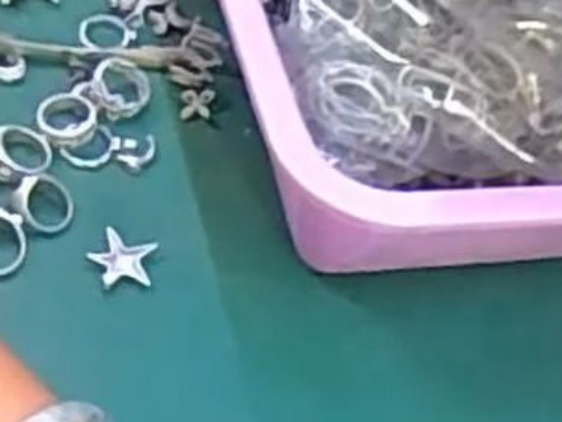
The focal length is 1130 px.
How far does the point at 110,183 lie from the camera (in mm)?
431

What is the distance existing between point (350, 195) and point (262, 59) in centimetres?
5.6

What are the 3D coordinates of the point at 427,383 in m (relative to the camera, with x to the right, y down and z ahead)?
(0.050, 0.061, 0.406)

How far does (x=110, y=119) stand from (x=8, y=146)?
0.142ft

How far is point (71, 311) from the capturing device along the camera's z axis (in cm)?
39.4

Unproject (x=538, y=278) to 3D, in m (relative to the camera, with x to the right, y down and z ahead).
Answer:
(0.099, 0.026, 0.459)

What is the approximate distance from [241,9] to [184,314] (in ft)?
0.354

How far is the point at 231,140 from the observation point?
459 millimetres

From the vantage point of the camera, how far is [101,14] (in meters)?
0.476

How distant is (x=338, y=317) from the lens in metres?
0.418

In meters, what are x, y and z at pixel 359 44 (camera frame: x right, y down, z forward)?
(0.026, -0.057, 0.397)

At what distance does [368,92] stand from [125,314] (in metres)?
0.113

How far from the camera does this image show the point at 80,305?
1.300 feet

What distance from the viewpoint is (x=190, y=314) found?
404 millimetres

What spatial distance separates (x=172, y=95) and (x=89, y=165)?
49mm

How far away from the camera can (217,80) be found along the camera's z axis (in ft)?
1.545

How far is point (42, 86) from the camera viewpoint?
1.449 ft

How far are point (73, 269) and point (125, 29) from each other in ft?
0.399
